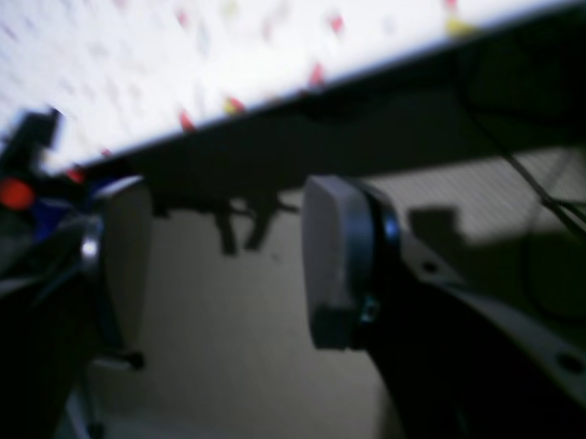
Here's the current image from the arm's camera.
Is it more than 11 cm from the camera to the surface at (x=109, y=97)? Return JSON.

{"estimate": true}

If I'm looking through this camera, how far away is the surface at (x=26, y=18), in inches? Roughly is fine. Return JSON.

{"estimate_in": 13}

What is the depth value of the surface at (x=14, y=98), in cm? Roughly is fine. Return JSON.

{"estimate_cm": 34}

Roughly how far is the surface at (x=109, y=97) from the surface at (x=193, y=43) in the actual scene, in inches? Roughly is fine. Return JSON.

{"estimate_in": 3}

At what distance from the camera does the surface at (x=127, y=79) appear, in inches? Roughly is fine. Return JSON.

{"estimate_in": 10}

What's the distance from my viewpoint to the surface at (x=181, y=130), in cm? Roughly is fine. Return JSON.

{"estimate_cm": 22}

